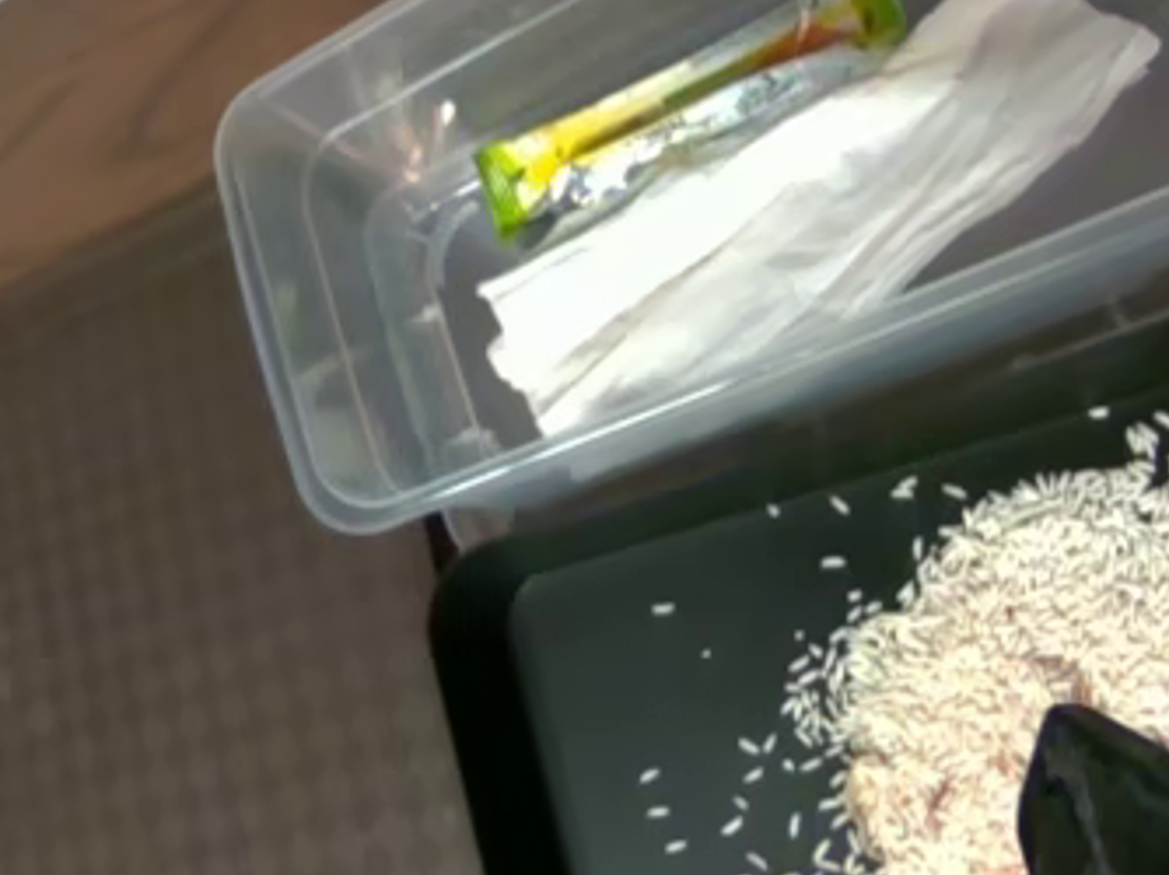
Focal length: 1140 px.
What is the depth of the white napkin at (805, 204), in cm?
32.4
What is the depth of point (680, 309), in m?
0.346
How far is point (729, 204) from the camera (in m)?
0.338
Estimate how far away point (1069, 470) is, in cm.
30.9
